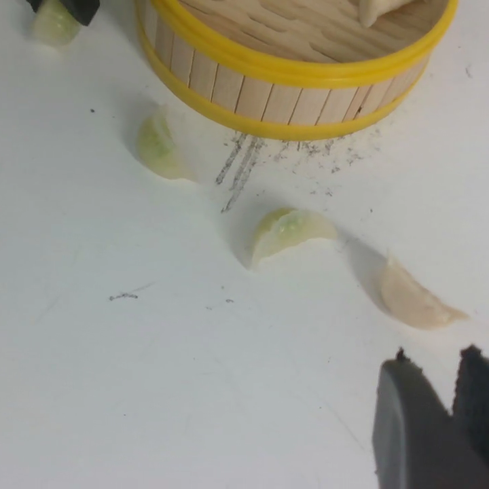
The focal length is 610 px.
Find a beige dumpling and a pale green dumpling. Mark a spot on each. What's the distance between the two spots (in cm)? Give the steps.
Beige dumpling: at (415, 306), depth ≈ 37.0 cm
Pale green dumpling: at (155, 145), depth ≈ 39.6 cm
Gap in the image plane ≈ 18.7 cm
Depth gap = 39.6 − 37.0 = 2.6 cm
Total distance = √(gap in the image plane² + depth gap²) = √(18.7² + 2.6²) = 18.9 cm
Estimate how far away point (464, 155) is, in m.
0.441
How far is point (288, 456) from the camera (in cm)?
33.7
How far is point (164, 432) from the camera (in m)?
0.336
